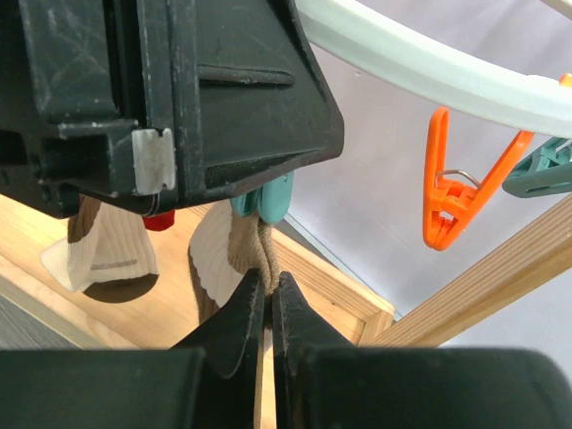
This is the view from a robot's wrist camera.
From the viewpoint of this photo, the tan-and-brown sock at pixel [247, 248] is 141 millimetres away.
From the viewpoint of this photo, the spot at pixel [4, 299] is 428 millimetres away.
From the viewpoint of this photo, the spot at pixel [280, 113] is 108 millimetres away.
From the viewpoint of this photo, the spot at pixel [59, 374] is 32 millimetres away.
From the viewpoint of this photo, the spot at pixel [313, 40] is 120 millimetres away.
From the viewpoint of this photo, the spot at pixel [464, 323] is 315 millimetres away.
